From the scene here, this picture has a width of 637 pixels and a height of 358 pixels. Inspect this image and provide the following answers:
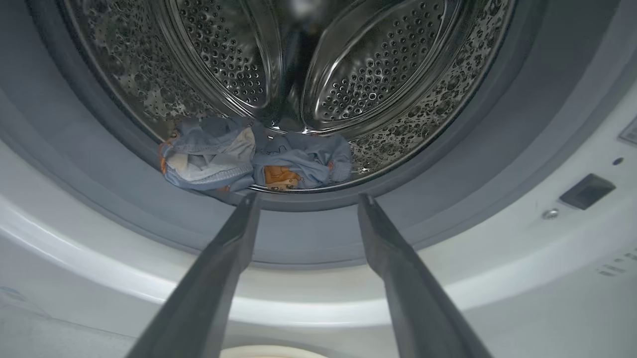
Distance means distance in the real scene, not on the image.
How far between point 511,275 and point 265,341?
260mm

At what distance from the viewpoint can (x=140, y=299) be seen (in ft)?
0.788

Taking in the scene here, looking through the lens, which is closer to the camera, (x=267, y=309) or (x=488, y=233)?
(x=488, y=233)

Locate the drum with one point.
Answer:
[378,64]

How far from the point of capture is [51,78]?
0.544ft

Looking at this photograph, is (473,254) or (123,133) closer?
(473,254)

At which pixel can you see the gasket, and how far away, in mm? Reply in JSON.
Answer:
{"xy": [74, 149], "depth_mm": 182}

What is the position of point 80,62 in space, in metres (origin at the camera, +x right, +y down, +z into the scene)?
(-0.195, -0.090, 0.190)

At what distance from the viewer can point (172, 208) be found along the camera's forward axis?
22.0 cm

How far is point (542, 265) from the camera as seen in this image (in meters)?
0.155

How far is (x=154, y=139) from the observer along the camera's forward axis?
23.7cm

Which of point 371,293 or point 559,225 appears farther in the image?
point 371,293

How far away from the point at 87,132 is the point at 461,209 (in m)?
0.286

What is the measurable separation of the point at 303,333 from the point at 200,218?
173 mm

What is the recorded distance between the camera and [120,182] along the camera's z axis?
8.06 inches

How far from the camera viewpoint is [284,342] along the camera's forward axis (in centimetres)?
28.5

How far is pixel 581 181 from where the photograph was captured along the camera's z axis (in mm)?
123

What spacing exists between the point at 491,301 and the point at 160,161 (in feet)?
0.999

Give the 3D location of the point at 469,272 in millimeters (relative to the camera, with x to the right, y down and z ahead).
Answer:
(115, 77, 181)
